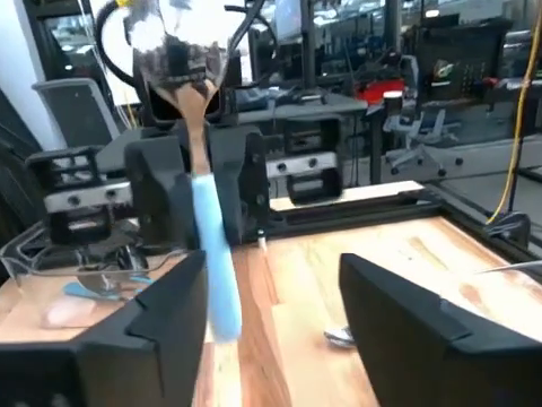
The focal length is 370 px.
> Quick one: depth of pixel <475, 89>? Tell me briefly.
I'd say 2.11 m.
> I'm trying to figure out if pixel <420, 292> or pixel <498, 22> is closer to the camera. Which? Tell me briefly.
Pixel <420, 292>, I think.
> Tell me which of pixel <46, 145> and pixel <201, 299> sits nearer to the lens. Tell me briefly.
pixel <201, 299>
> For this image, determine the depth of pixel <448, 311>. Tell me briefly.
Somewhere near 0.07 m.
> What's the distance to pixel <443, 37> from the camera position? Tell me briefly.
I'd estimate 1.98 m.
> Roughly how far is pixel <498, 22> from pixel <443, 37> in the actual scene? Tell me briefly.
~0.31 m
